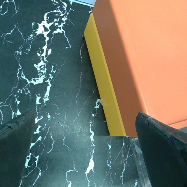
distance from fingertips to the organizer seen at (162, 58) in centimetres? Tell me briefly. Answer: It measures 15.5 centimetres.
